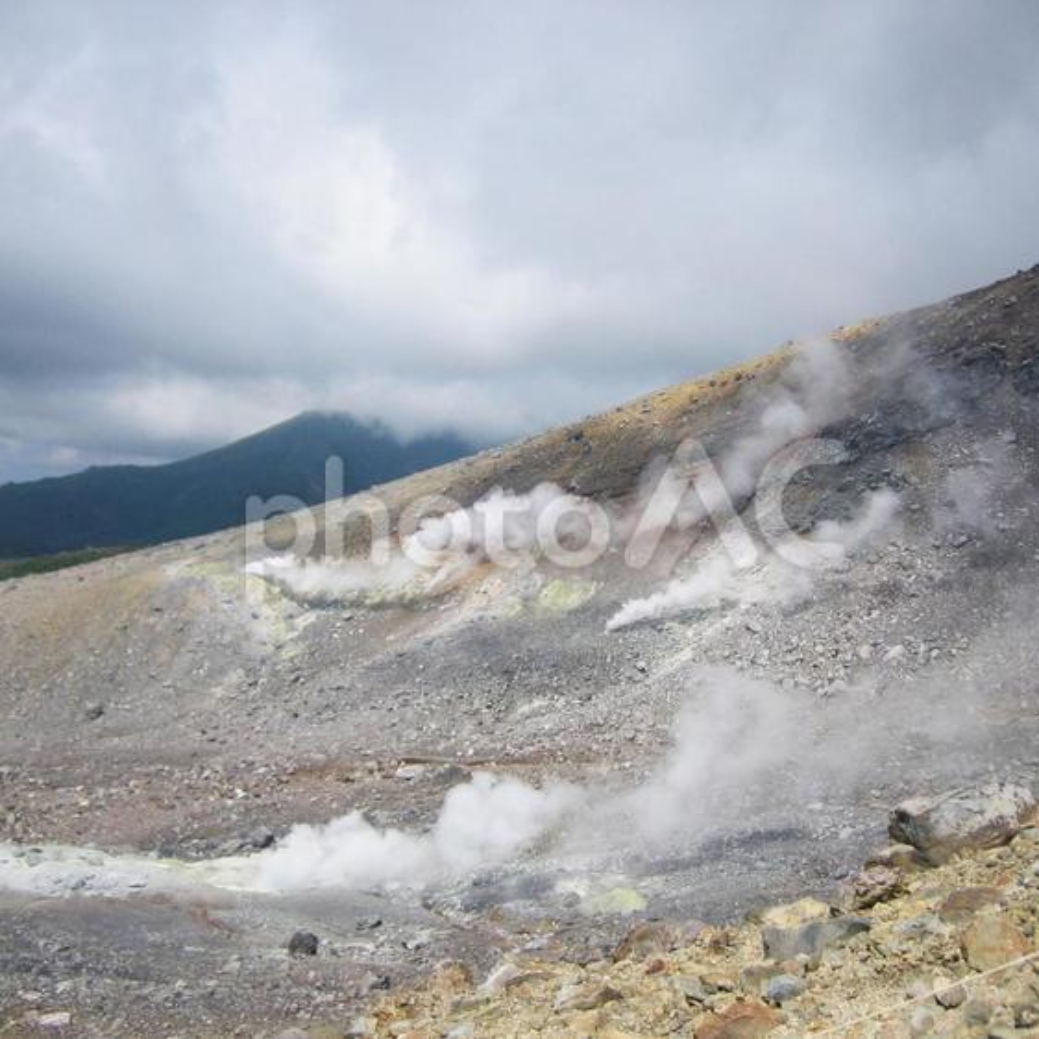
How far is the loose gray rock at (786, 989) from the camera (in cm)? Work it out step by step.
Opposite edges: (762, 996), (804, 979)
Real span ≈ 38.7 cm
Span in the image = √((804 - 762)² + (996 - 979)²) = 45 px
Focal length ≈ 910 px
Depth = focal length · real span / span in the image = 910 · 38.7 / 45 = 782.6 cm
